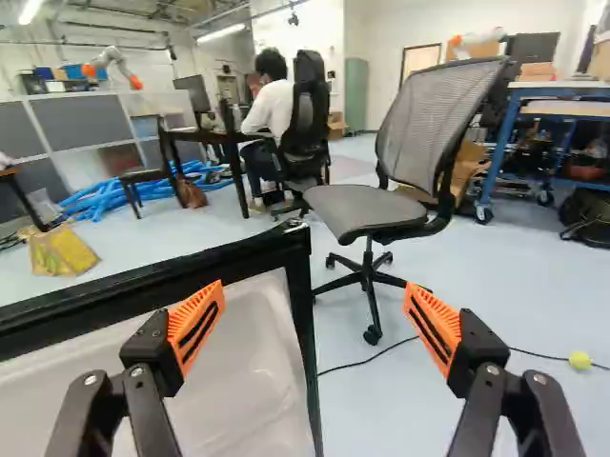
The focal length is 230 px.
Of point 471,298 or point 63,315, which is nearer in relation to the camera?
point 63,315

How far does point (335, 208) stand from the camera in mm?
918

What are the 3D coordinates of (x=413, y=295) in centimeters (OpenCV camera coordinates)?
(7.1, 4.1, 16.6)

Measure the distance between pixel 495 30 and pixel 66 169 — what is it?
6119mm

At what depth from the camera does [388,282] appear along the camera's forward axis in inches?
46.14

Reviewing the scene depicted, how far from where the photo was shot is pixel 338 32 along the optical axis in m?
5.502

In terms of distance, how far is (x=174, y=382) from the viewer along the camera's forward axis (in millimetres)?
118

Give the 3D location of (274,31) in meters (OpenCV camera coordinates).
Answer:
(-1.084, -5.567, 5.957)

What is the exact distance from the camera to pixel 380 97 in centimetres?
670.5

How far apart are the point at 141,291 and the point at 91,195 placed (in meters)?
3.330

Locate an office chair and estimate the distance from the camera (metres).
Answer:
(367, 215), 0.842 metres

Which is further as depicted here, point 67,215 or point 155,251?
point 67,215

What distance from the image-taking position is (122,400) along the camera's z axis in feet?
0.334

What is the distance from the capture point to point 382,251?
161.3 cm

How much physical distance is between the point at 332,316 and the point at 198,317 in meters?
1.078

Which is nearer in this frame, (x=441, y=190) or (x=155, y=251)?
(x=441, y=190)

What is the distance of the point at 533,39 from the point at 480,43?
7.171ft

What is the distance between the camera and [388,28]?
19.154 ft
